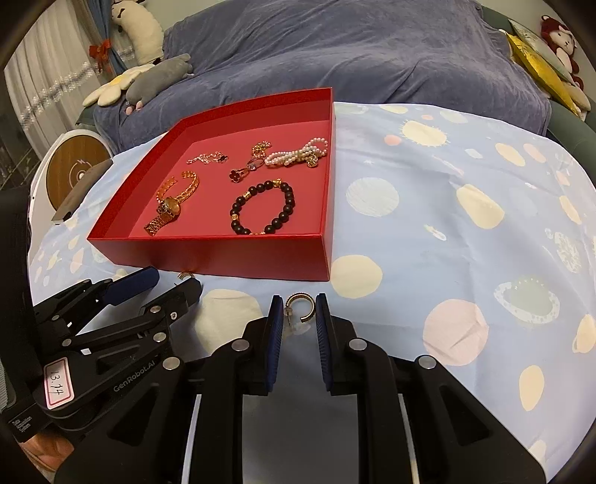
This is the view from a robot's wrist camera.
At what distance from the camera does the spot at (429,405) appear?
4 cm

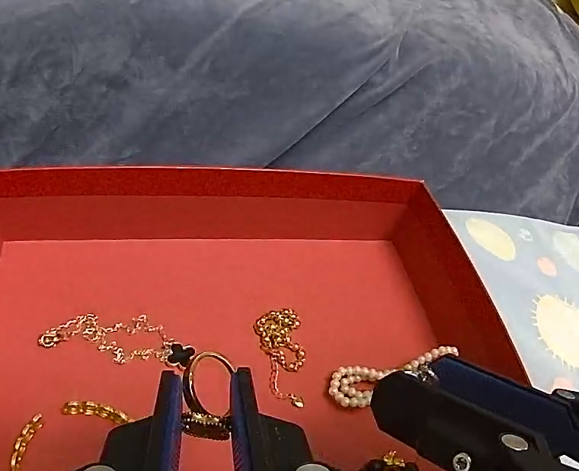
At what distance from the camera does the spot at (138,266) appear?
24 cm

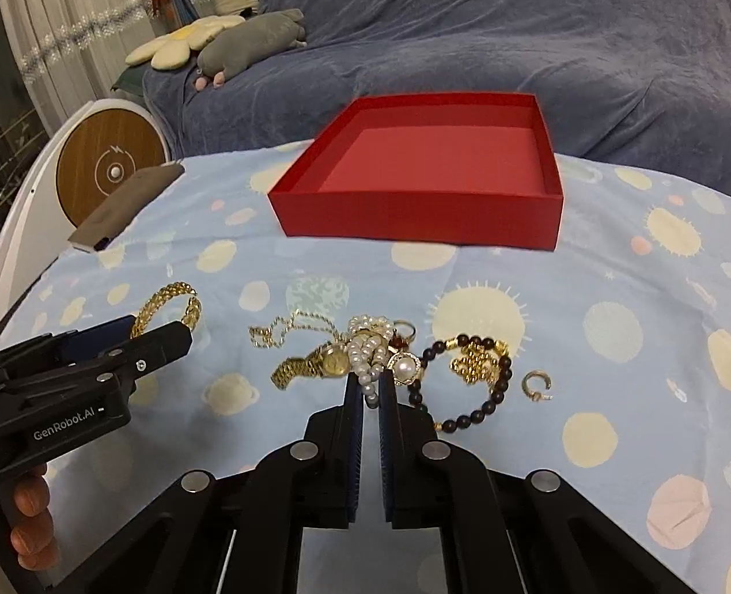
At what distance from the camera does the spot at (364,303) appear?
25 cm

